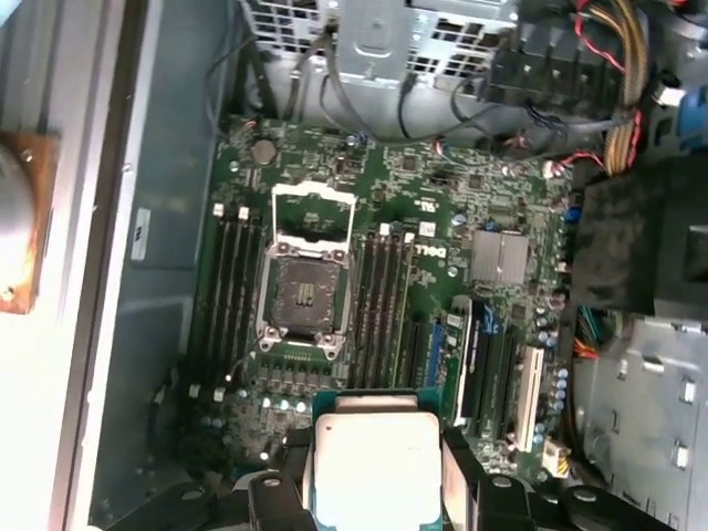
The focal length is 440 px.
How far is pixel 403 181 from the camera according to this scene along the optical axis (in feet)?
1.230

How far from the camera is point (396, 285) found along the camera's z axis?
0.370 metres

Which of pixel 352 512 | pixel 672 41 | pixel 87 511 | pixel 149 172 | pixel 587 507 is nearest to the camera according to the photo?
pixel 587 507

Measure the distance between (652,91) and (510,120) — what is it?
10.4cm

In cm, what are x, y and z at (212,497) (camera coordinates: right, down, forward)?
(-3.2, 5.3, 10.2)

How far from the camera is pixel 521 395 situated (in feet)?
1.202

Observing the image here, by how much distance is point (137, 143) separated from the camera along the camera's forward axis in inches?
8.64

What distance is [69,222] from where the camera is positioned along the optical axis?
0.385m

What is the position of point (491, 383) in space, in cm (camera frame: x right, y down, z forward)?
(11.9, 9.6, 37.1)

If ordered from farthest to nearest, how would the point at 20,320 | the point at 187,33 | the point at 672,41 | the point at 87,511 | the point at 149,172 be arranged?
the point at 20,320 > the point at 672,41 > the point at 187,33 > the point at 149,172 > the point at 87,511

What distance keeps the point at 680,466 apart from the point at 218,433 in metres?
0.327

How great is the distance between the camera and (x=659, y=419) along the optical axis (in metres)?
0.280

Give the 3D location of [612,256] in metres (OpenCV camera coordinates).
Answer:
(0.182, -0.010, 0.304)

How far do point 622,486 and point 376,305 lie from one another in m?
0.220

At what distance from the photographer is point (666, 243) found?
261mm

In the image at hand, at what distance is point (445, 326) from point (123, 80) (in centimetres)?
26.9

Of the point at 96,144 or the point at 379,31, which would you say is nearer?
the point at 379,31

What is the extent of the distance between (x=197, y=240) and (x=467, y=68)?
0.266 m

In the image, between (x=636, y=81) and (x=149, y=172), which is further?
(x=636, y=81)

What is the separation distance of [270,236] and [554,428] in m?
0.292

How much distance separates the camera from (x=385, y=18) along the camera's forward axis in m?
0.293

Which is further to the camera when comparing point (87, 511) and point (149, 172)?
point (149, 172)

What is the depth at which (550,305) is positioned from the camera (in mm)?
376
